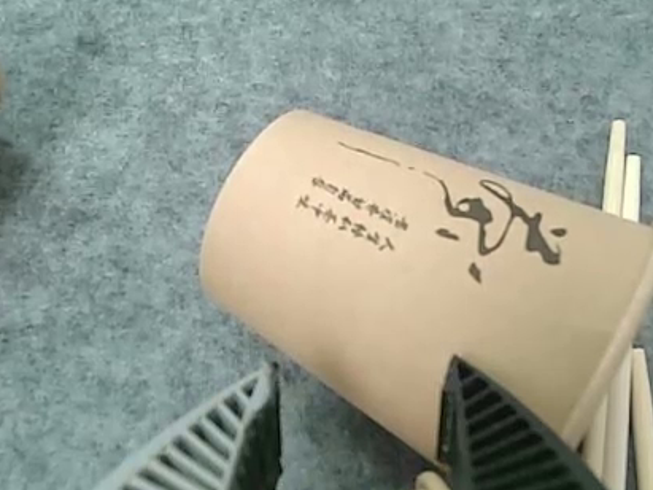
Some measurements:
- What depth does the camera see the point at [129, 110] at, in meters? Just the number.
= 0.23
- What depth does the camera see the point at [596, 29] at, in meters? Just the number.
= 0.25
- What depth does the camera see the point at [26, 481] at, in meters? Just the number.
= 0.18
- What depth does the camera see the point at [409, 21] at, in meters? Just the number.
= 0.25
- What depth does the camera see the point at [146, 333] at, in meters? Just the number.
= 0.20
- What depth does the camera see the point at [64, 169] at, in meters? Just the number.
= 0.22
